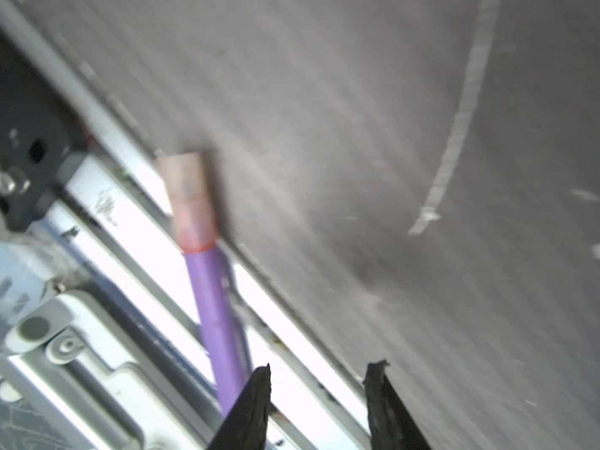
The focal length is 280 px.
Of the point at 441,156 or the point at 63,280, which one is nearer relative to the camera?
the point at 441,156

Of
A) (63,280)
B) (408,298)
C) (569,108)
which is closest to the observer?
(569,108)

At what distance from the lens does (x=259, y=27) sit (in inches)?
4.02

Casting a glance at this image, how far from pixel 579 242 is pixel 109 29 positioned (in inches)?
7.71

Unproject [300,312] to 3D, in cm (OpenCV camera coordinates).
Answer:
(0.0, 3.8, 13.4)

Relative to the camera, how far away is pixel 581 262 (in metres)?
0.102

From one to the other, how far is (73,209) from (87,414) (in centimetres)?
8.8

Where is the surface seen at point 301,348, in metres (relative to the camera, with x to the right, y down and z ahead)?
(0.001, 0.056, 0.138)

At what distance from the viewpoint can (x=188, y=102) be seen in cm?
11.6

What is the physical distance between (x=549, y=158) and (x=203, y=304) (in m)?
0.144

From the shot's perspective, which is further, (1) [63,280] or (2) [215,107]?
(1) [63,280]

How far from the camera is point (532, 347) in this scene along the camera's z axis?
0.116 meters

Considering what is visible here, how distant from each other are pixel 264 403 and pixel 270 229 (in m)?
0.062

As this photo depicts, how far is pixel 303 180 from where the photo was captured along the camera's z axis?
4.55 inches

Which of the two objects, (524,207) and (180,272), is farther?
(180,272)

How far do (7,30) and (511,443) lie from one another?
278 mm

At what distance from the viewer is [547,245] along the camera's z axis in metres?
0.103

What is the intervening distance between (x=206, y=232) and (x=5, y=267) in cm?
11.5

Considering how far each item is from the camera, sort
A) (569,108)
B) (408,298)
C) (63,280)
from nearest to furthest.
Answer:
(569,108)
(408,298)
(63,280)

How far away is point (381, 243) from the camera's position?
116 mm

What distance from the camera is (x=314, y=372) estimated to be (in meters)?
0.141

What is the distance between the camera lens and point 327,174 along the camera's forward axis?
11.3 cm

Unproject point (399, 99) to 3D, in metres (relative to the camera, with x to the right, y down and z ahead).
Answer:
(0.036, -0.042, 0.099)
